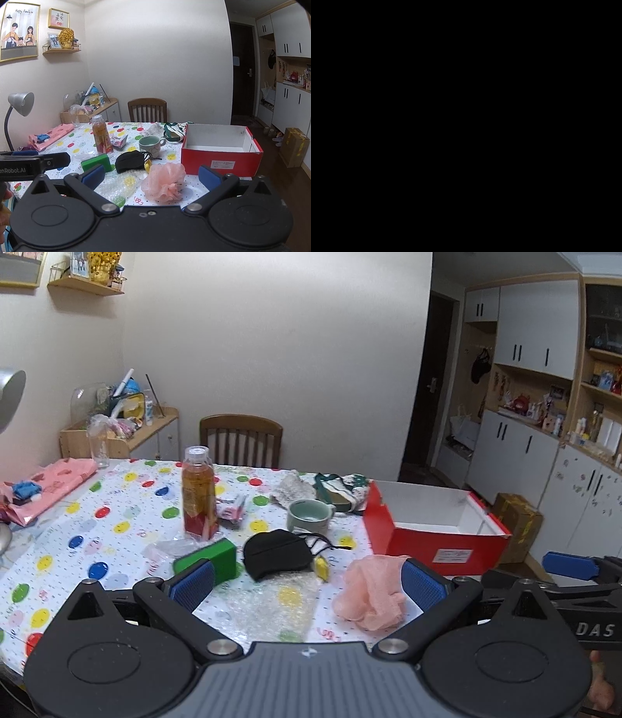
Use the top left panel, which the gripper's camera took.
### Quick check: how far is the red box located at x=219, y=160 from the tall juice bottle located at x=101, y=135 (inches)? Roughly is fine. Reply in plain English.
The straight-line distance between the red box located at x=219, y=160 and the tall juice bottle located at x=101, y=135 is 18 in.

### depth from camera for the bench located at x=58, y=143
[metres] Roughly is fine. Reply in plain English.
The bench located at x=58, y=143 appears at a camera distance of 0.79 m.

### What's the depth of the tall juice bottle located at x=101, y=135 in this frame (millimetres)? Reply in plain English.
Along the camera's viewing axis, the tall juice bottle located at x=101, y=135 is 590 mm out.

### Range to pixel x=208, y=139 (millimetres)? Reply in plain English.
The depth of pixel x=208, y=139 is 616 mm.

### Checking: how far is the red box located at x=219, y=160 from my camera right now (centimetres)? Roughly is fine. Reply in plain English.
The estimated depth of the red box located at x=219, y=160 from the camera is 41 cm.

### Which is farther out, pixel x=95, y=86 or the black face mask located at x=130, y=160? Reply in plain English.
In terms of distance to the camera, between pixel x=95, y=86 and the black face mask located at x=130, y=160 the larger belongs to pixel x=95, y=86.

